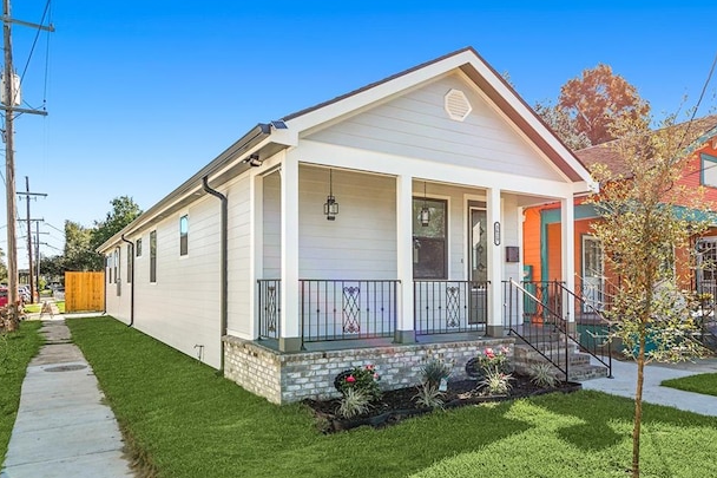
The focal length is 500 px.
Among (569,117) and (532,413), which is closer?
(532,413)

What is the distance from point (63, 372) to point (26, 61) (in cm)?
1119

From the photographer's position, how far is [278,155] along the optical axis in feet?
20.5

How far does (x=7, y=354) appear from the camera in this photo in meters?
10.7

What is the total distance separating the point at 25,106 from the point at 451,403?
16.7m

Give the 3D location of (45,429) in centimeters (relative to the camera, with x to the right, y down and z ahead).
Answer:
(-351, 213, 567)

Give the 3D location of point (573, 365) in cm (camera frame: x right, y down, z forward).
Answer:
(324, 190, 760)

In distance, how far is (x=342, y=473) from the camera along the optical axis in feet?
13.1

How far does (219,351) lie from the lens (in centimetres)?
818

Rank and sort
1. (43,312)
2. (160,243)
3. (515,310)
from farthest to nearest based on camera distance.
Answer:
(43,312), (160,243), (515,310)

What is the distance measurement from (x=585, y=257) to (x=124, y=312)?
15.6 meters

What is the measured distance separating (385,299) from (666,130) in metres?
5.17

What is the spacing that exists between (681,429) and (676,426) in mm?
78

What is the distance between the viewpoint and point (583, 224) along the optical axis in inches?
497

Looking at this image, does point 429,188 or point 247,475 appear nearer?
point 247,475

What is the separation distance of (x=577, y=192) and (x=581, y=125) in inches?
994

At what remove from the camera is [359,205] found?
7974mm

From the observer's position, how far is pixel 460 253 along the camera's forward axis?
29.7 feet

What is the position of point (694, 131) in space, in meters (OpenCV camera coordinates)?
(2.53, -0.81, 3.79)

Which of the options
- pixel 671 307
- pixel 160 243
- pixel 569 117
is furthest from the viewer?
pixel 569 117

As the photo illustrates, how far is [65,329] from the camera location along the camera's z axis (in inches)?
647

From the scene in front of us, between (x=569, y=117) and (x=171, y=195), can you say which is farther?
(x=569, y=117)

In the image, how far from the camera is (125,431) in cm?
552
